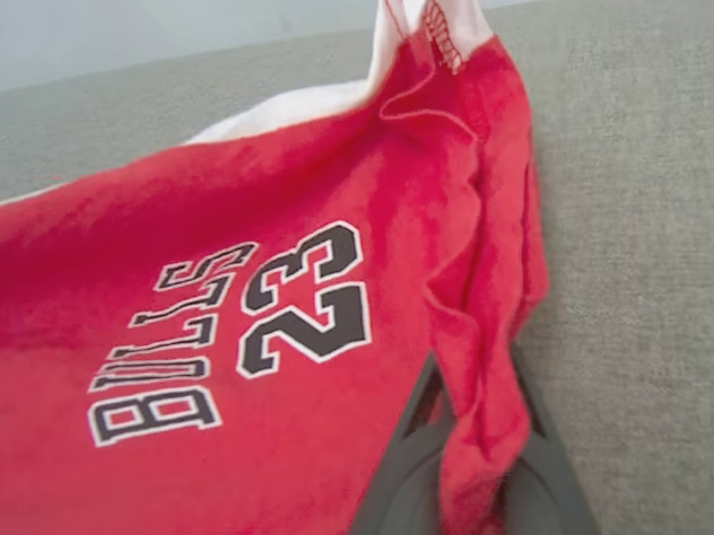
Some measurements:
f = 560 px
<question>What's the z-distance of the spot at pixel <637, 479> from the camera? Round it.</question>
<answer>Approx. 8 cm</answer>
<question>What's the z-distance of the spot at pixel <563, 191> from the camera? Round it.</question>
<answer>Approx. 13 cm</answer>
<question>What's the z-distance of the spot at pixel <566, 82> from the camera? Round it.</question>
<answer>Approx. 17 cm</answer>
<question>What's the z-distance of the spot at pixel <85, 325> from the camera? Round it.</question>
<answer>Approx. 15 cm</answer>
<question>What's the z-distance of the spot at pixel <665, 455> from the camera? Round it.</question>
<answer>Approx. 8 cm</answer>
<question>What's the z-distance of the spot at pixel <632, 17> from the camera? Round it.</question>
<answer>Approx. 18 cm</answer>
